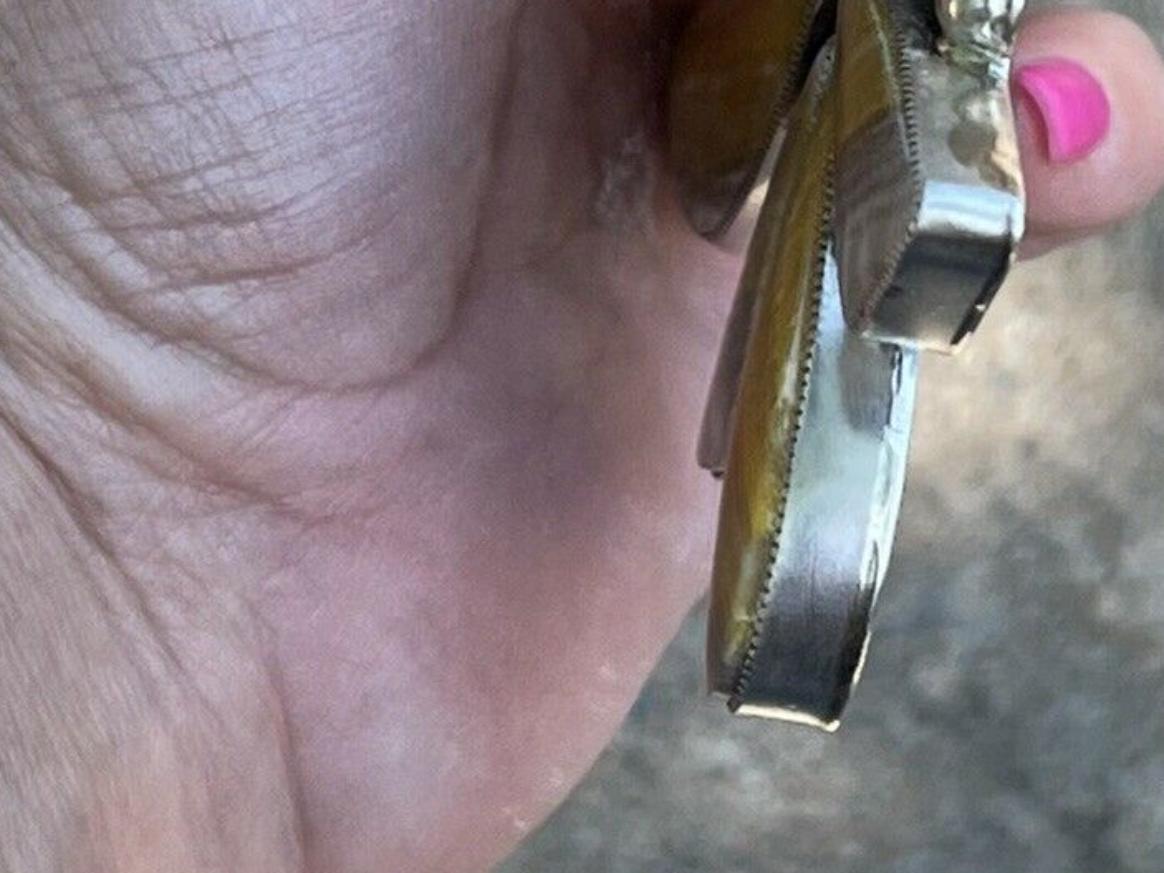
Can you tell how far the tiger's eye stone at pixel (767, 380) is from the camera?
a. 127 mm
b. 247 mm
Answer: b
From this vantage point, how far off is the spot at (120, 125)?
a. 193 mm
b. 383 mm
c. 272 mm
d. 540 mm
Answer: c
please estimate depth for the spot at (527, 302)
a. 596 mm
b. 305 mm
c. 156 mm
d. 1164 mm
Answer: b
